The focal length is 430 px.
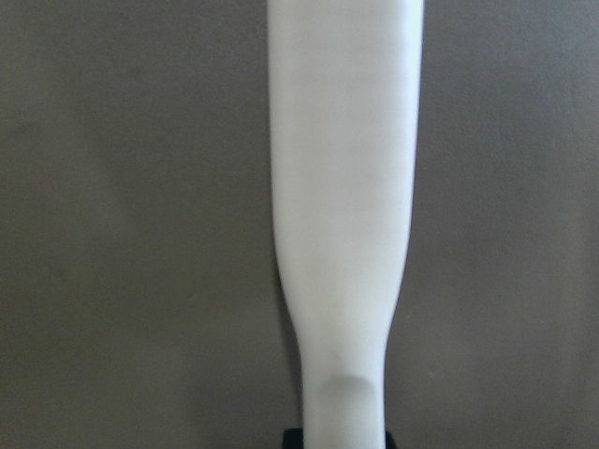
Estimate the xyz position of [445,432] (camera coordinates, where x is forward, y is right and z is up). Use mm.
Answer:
(198, 66, -96)

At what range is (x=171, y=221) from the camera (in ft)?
0.57

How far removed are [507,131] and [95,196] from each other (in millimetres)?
166

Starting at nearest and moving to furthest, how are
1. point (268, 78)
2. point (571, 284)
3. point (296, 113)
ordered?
point (296, 113)
point (268, 78)
point (571, 284)

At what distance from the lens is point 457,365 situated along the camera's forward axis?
0.19m

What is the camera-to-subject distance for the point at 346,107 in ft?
0.44

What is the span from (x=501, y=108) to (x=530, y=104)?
12 mm

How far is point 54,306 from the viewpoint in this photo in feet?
0.59

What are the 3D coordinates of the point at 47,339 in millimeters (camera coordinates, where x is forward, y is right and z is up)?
(182, -107, -49)

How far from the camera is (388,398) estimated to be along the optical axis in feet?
0.64

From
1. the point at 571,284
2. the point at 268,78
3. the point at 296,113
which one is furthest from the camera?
the point at 571,284

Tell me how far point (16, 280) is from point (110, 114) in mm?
79

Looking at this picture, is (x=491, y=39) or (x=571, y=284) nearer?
(x=491, y=39)

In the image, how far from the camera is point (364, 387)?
130mm

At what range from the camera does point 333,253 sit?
131 millimetres

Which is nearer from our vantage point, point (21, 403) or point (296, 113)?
point (296, 113)

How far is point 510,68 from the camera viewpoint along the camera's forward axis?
16.9 cm

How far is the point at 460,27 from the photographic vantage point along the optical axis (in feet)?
0.54

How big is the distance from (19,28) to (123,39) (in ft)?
0.12

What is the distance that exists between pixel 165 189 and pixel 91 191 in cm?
2.9

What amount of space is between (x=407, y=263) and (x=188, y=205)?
0.09 metres

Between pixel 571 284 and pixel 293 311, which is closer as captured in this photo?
pixel 293 311

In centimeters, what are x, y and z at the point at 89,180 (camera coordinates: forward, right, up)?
(17.0, -8.3, 1.7)
